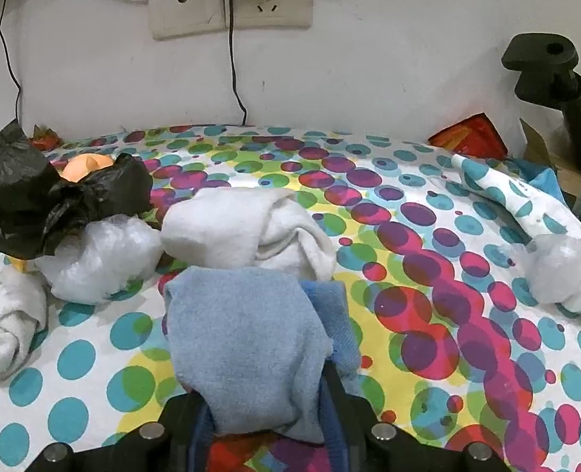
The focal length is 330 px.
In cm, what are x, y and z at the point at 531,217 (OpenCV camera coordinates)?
(17.6, -2.0, 19.3)

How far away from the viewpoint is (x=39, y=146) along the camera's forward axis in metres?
0.368

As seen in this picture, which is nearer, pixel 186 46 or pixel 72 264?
pixel 72 264

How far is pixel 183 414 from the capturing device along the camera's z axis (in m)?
0.076

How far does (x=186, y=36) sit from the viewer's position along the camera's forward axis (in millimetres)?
295

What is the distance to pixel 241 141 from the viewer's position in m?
0.325

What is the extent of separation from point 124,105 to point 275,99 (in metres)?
0.192

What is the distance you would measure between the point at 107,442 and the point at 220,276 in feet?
0.296

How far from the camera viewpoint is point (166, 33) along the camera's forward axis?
290mm

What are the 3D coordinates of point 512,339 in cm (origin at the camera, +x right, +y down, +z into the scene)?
(12.5, 5.2, 14.4)

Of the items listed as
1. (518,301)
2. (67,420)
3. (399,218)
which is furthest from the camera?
(399,218)

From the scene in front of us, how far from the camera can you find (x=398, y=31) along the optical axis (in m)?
0.267

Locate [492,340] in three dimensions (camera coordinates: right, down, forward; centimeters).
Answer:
(10.9, 5.2, 14.5)

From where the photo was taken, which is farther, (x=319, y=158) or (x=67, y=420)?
(x=319, y=158)

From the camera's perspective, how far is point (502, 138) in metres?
0.309

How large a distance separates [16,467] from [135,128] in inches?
15.27

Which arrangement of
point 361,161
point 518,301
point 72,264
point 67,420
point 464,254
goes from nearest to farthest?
point 67,420, point 72,264, point 518,301, point 464,254, point 361,161

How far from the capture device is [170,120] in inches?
14.29

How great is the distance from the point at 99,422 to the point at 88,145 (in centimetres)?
36.7

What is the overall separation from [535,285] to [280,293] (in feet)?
0.534

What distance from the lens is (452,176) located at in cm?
27.8

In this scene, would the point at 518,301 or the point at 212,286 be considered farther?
the point at 518,301

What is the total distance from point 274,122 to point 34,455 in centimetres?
36.0
